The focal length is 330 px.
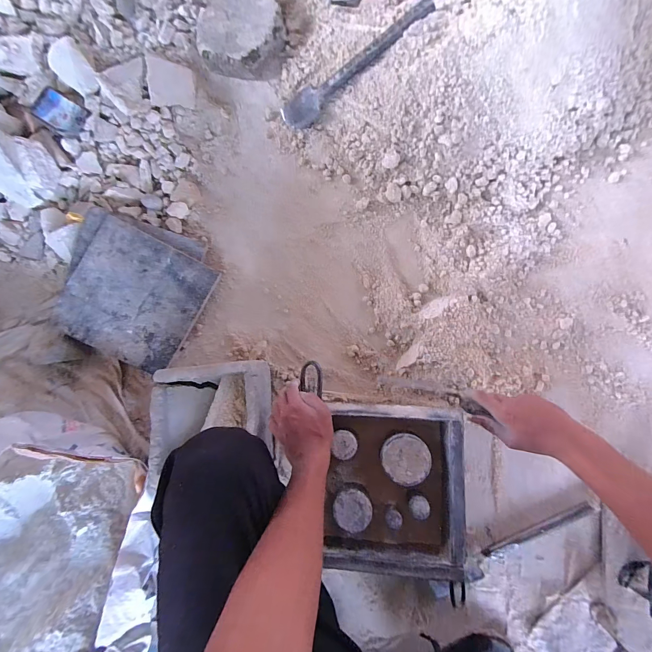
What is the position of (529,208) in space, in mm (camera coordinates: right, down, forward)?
(393, -227, 631)

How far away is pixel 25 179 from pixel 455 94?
0.823 m

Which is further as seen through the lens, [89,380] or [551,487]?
[89,380]

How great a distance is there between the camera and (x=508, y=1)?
1.662 ft

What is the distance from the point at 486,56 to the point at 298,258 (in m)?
0.468

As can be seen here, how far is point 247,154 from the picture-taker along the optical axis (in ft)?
2.396

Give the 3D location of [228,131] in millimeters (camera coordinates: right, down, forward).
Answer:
(-221, -441, 742)

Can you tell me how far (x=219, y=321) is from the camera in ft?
2.238

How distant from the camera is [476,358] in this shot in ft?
1.937

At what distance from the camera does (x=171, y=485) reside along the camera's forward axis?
36.7 cm

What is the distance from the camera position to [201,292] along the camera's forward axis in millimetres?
679

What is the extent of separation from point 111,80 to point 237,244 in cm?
41.2

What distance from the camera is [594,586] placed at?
543mm

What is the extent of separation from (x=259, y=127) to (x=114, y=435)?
73.9cm

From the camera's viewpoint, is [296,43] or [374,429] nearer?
[374,429]

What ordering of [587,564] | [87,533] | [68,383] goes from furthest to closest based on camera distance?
[68,383], [87,533], [587,564]

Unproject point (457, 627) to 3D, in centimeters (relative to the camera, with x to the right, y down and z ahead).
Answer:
(22.4, 51.3, 55.7)

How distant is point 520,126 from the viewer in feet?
1.943

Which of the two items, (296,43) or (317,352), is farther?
(296,43)

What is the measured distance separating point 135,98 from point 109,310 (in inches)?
17.71

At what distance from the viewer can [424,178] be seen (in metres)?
0.644

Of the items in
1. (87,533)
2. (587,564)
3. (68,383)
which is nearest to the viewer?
(587,564)

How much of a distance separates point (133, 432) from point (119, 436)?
0.038 metres
